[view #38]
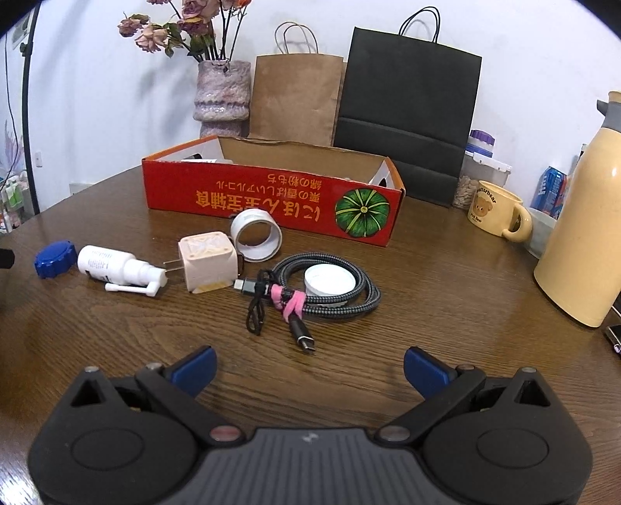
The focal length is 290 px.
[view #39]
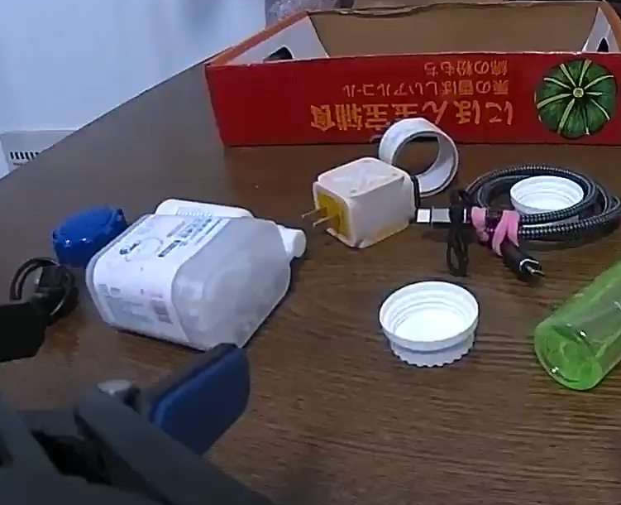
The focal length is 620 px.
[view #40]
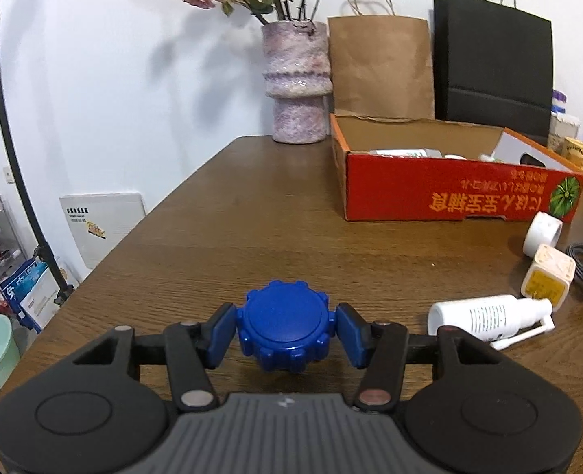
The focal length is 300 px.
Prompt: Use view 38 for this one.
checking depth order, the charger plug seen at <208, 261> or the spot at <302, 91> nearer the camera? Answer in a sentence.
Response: Out of the charger plug seen at <208, 261> and the spot at <302, 91>, closest to the camera is the charger plug seen at <208, 261>.

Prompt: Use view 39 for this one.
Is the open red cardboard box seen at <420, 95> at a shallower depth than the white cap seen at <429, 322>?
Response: No.

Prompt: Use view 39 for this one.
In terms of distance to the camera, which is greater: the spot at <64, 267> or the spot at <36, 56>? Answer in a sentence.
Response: Looking at the spot at <64, 267> and the spot at <36, 56>, the one further back is the spot at <36, 56>.

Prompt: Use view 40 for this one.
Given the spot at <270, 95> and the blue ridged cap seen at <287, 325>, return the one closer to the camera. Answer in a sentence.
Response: Of the spot at <270, 95> and the blue ridged cap seen at <287, 325>, nearest the camera position is the blue ridged cap seen at <287, 325>.

